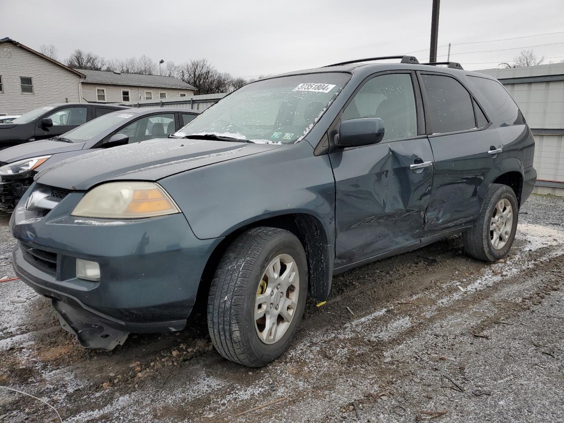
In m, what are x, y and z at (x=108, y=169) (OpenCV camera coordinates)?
(-0.93, -0.23, 2.26)

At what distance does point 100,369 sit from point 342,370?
4.49ft

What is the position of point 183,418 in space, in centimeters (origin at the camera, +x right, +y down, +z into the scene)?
(-46, 98, 199)

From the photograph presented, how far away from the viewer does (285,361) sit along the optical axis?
2.48 meters

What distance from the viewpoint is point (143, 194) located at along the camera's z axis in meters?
2.03

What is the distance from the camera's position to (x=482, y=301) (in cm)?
331

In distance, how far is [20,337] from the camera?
2752 mm

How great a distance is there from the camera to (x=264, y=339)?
2.35 m

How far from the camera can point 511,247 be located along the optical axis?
4.75 meters

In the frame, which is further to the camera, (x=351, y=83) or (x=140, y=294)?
(x=351, y=83)

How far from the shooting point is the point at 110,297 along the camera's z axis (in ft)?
6.48

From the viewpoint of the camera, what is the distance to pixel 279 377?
2.32 m

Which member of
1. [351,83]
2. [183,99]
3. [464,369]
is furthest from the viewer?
[183,99]

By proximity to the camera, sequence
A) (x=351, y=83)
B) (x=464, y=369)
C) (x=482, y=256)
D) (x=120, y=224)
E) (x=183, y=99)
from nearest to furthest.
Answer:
(x=120, y=224)
(x=464, y=369)
(x=351, y=83)
(x=482, y=256)
(x=183, y=99)

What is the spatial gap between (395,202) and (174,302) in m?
1.71

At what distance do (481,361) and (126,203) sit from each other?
84.9 inches

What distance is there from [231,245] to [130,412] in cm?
94

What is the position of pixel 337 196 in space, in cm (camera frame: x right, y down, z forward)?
(34, -9, 261)

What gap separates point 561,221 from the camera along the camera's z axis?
598cm

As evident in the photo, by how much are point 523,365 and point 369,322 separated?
3.10 feet

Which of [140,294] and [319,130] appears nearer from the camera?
[140,294]

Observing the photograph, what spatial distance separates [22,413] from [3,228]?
431 cm

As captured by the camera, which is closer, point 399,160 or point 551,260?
point 399,160
